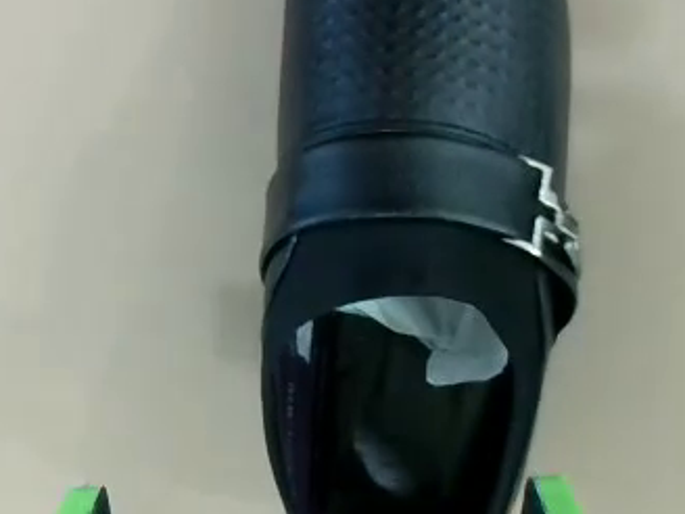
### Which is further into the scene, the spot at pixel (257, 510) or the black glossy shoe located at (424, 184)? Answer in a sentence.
The spot at pixel (257, 510) is further away.

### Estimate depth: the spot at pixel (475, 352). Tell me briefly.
About 19.1 cm from the camera.

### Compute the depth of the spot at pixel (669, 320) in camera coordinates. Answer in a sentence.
It's roughly 25.7 cm from the lens.

